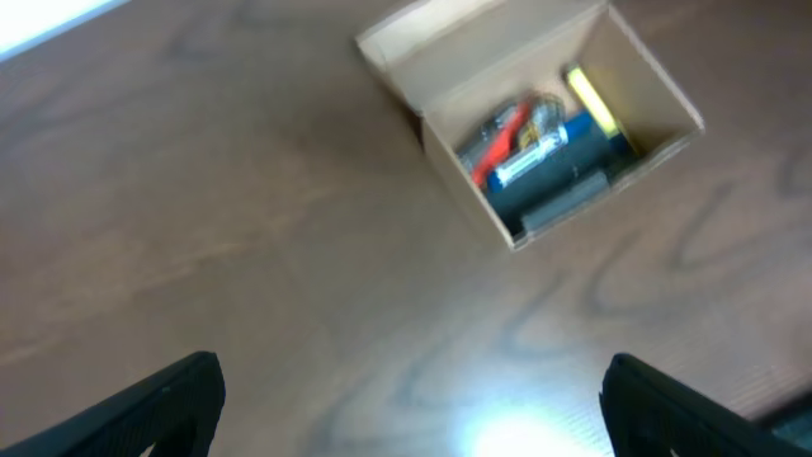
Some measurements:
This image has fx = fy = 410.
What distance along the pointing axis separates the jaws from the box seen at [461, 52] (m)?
0.362 m.
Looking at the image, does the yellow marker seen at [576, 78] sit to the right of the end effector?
Yes.
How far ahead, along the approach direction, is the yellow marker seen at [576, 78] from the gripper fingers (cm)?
38.3 cm.
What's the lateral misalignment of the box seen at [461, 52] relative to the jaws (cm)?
5.0 cm to the right.
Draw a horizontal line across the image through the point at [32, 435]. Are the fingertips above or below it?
Above.
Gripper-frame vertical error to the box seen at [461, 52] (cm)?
5.0 cm up.
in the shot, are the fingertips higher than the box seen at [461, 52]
No.
